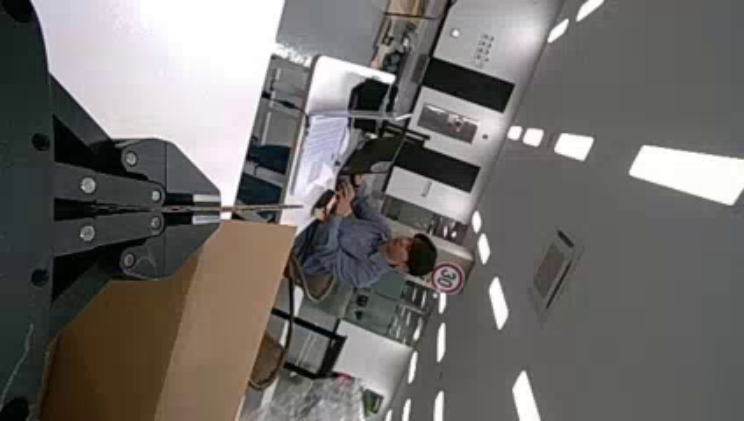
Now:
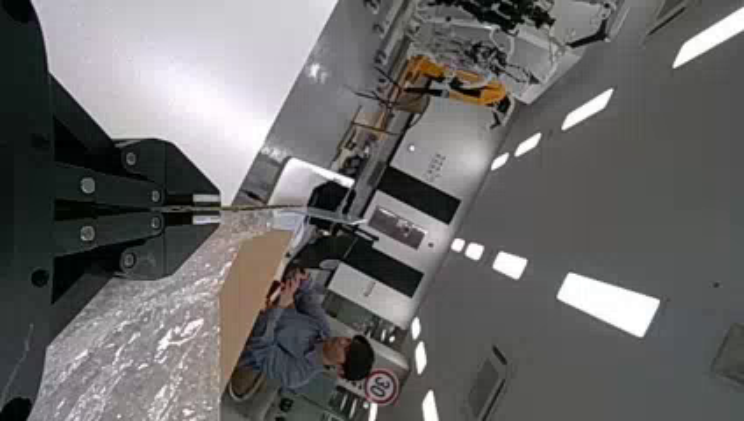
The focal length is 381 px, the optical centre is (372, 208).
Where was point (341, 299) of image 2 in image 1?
[399, 202]
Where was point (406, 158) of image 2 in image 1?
[450, 46]
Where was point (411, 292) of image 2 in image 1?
[469, 187]
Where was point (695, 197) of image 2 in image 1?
out of view
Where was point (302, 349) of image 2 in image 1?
[366, 252]
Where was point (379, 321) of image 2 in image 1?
[440, 219]
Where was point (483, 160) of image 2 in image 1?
[538, 33]
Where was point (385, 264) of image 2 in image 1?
[439, 162]
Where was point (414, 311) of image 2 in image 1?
[474, 206]
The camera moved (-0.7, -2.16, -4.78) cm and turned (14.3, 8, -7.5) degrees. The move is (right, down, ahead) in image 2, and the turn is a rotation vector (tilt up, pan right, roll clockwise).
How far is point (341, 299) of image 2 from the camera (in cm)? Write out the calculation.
Match in image 1: (399, 202)
Lens distortion: small
Without the rotation = (399, 202) rotated by (-14.3, -8, 7.5) degrees = (340, 299)
Parallax in x = 340 - 341 = -1 px, too small to triangulate
Estimated depth ≈ 849.9 cm
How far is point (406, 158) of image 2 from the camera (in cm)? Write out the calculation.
Match in image 1: (450, 46)
Lens distortion: small
Without the rotation = (450, 46) rotated by (-14.3, -8, 7.5) degrees = (405, 158)
Parallax in x = 405 - 406 = -1 px, too small to triangulate
Estimated depth ≈ 816.6 cm
